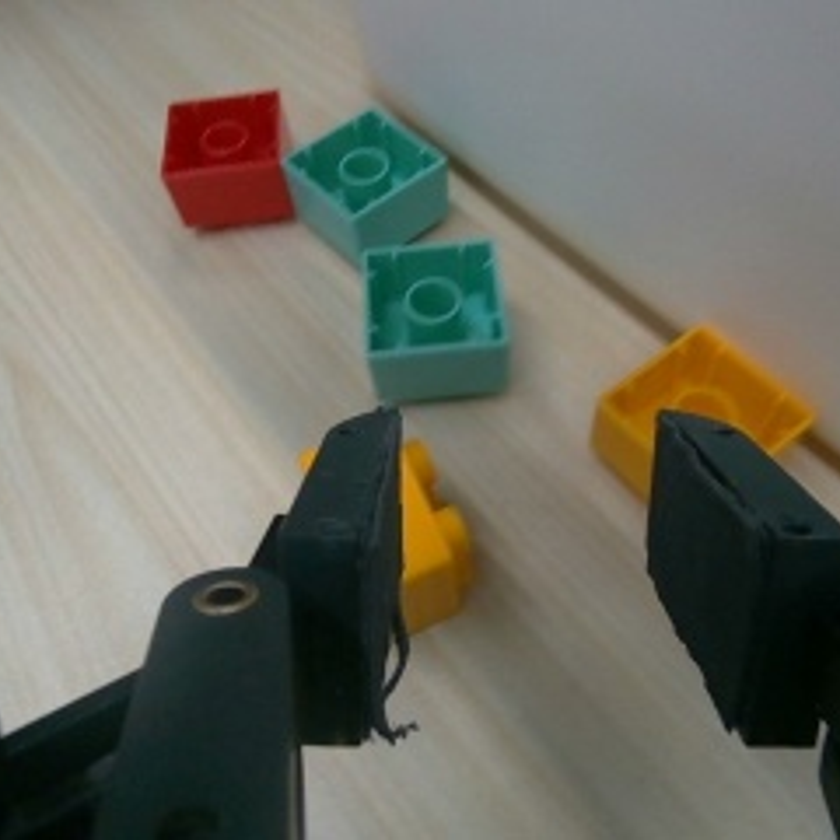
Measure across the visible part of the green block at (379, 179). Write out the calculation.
True span ≈ 3.9 cm
Endpoints: (306, 220), (435, 150)
Apparent span = √((435 - 306)² + (220 - 150)²) = 147 px
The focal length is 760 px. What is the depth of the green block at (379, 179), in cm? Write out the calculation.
Distance = focal length · true span / apparent span = 760 · 3.9 / 147 = 20.2 cm
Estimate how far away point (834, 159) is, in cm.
11.8
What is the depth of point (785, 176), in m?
0.128
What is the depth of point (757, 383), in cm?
15.9
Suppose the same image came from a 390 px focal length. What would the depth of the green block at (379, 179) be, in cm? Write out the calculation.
Distance = focal length · true span / apparent span = 390 · 3.9 / 147 = 10.3 cm
